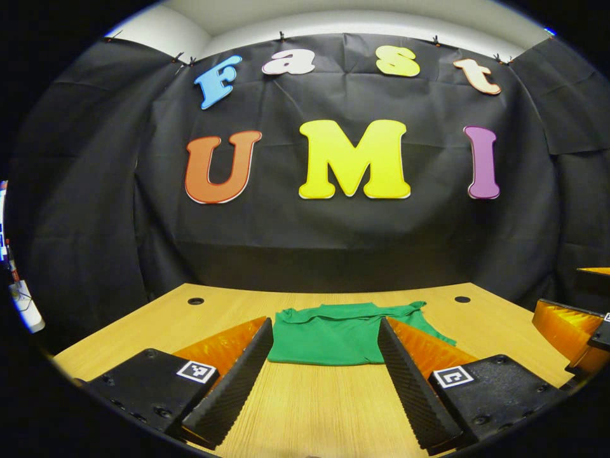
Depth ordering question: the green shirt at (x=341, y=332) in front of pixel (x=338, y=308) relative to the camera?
yes
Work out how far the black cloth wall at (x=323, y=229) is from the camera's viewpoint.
~0.584 metres
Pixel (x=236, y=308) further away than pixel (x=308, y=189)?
no
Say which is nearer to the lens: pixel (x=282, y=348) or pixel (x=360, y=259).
pixel (x=282, y=348)
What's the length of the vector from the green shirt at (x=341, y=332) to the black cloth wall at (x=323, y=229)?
~0.324 metres
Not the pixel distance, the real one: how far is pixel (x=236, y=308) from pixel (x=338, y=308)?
~0.279 metres
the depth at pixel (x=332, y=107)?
~0.562 metres
